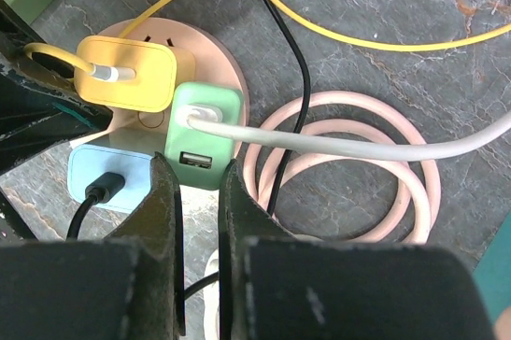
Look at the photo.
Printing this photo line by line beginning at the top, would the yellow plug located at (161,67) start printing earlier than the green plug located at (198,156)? yes
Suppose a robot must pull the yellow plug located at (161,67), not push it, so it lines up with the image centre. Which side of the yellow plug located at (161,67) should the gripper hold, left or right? right
